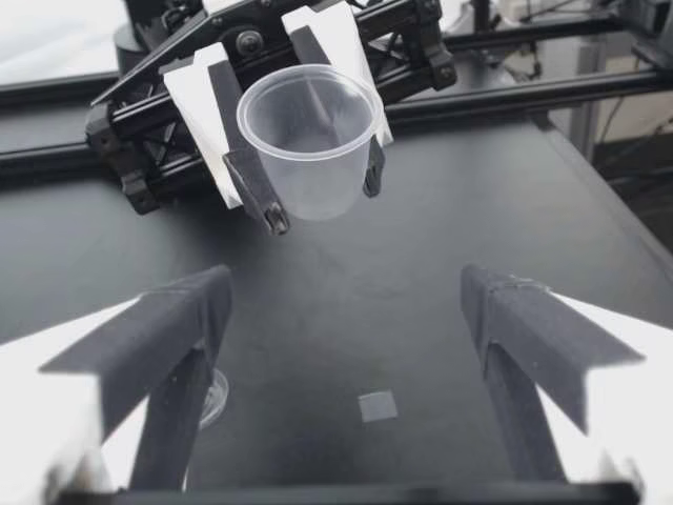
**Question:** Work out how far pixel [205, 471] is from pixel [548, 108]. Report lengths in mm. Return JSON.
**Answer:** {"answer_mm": 436}

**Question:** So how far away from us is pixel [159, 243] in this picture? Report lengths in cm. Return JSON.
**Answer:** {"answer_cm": 49.9}

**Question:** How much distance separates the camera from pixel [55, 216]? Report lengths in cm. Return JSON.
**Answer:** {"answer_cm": 53.9}

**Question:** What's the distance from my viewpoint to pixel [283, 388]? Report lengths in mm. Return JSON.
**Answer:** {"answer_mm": 376}

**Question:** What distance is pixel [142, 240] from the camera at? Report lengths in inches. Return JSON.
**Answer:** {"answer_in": 19.8}

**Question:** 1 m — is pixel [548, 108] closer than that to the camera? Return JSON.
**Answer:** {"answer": true}

